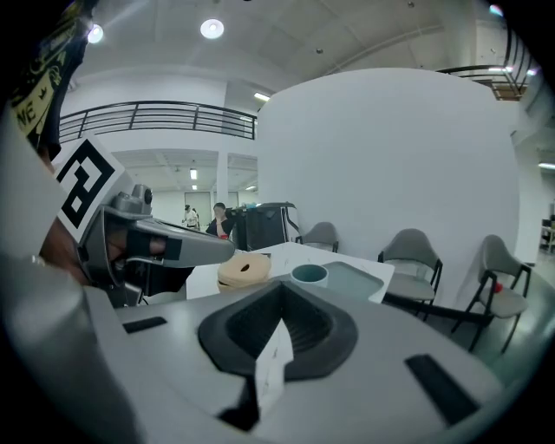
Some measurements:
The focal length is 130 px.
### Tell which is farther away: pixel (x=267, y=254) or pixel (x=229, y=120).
pixel (x=229, y=120)

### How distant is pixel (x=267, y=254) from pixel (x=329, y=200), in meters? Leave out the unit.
1.16

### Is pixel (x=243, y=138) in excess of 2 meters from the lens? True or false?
True.

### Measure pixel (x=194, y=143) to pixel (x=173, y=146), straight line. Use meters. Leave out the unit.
0.44

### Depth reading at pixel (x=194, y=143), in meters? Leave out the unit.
2.26

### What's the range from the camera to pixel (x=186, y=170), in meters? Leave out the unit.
3.71

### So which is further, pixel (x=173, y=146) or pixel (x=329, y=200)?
pixel (x=173, y=146)

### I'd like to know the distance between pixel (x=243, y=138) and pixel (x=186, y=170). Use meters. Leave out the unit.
2.44

